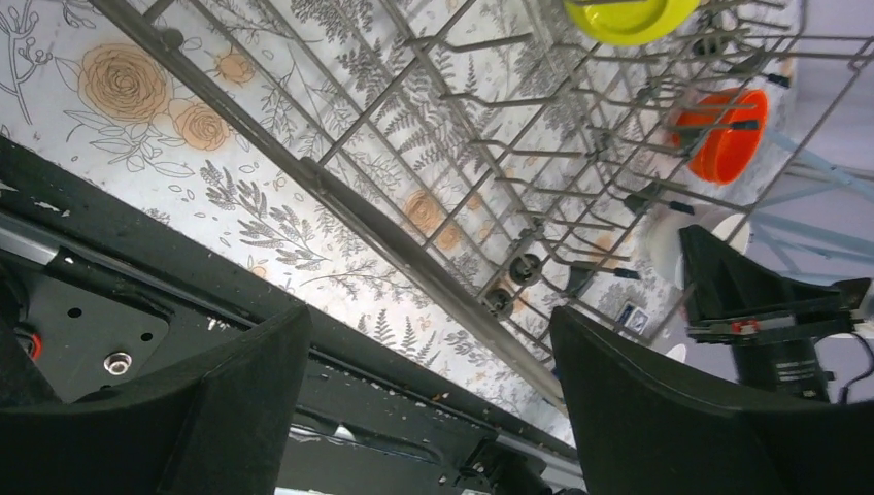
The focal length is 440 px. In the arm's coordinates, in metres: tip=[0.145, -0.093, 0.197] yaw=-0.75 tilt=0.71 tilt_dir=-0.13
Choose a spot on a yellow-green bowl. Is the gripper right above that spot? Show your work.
Yellow-green bowl: pixel (629, 23)
Going straight down, the gripper lands at: (268, 168)
Offset right in the image ≈ 0.241 m
Offset up in the image ≈ 0.085 m
Image right, in the arm's axes = (cos(yaw), sin(yaw)) = (cos(-0.75), sin(-0.75)) = (0.732, -0.682)
Image up, in the arm's axes = (-sin(yaw), cos(yaw)) = (0.682, 0.732)
Move = offset right × image right + offset up × image up = 0.241 × (0.732, -0.682) + 0.085 × (0.682, 0.732) = (0.234, -0.102) m
New position = tip + move = (0.145, -0.093) + (0.234, -0.102) = (0.379, -0.195) m
Length of the move = √(0.234² + (-0.102)²) = 0.255 m
Lined up (within 0.02 m)? 0.255 ≥ 0.02, so no
